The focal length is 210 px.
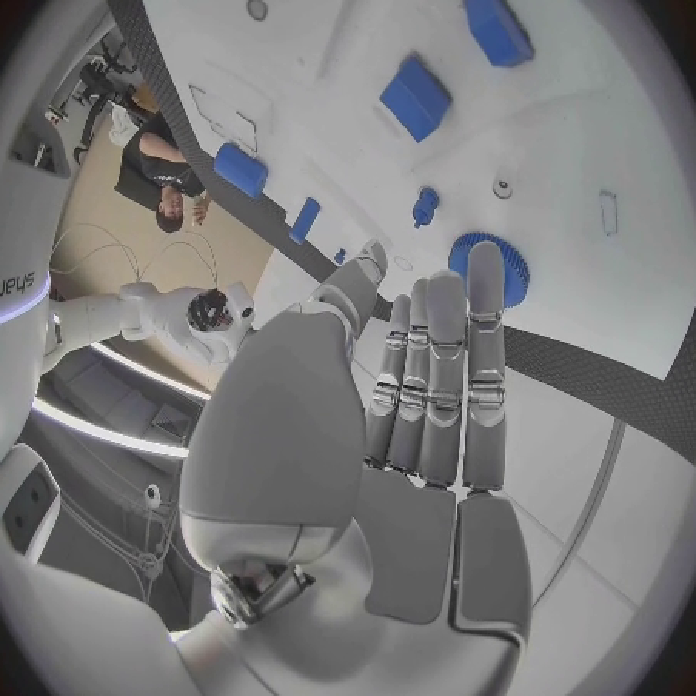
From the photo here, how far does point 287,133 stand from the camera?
12.6 cm

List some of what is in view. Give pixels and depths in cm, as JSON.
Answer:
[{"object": "round blue gear", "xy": [515, 274], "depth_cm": 10.3}]

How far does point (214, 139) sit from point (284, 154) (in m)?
0.118

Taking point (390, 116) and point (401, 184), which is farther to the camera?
point (401, 184)

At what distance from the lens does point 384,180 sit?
127mm

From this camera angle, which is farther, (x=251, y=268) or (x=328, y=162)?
(x=251, y=268)

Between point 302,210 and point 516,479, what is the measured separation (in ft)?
2.672

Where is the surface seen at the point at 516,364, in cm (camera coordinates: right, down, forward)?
(24.3, 1.9, 24.3)

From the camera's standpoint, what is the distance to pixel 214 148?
0.623ft

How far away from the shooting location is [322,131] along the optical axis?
0.111m

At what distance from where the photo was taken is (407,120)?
57mm

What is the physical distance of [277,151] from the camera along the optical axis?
153mm

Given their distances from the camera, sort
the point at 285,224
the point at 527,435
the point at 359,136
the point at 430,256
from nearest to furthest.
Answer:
the point at 359,136, the point at 430,256, the point at 285,224, the point at 527,435

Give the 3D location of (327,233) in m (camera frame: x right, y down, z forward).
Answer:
(-0.025, -0.112, 0.238)

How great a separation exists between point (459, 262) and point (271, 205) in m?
0.311

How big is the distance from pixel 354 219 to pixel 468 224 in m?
0.101

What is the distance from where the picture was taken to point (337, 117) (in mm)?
95

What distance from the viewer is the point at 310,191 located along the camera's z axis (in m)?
0.172
